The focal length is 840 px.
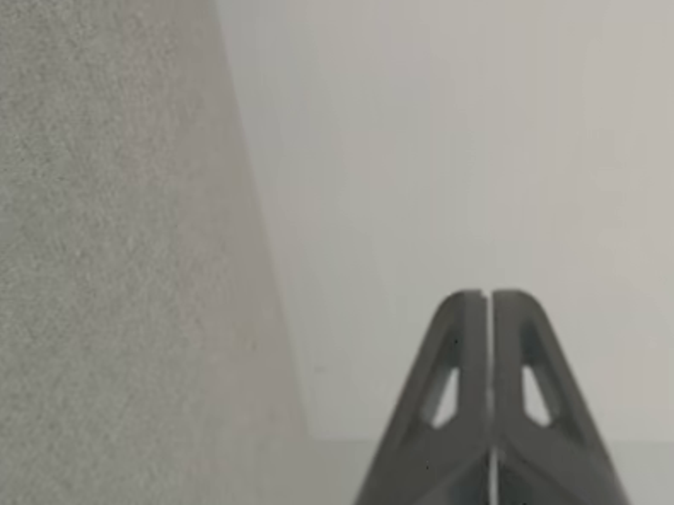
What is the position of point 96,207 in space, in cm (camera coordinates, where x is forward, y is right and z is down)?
(27.6, -7.2, -1.5)

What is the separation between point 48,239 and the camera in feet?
0.817

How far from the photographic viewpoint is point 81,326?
0.872ft

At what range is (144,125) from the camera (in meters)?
0.309

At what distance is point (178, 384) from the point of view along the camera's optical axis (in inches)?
13.24

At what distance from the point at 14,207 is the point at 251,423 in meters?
0.213

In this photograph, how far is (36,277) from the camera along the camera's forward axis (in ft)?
0.798

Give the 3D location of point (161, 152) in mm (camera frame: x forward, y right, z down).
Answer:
(324, -62, -37)

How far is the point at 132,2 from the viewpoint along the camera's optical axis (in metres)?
0.302

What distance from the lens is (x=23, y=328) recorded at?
23.8 centimetres

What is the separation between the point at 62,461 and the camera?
256mm

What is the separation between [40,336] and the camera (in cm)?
24.5

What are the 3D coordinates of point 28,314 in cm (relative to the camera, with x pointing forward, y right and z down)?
(24.1, -7.9, 1.5)
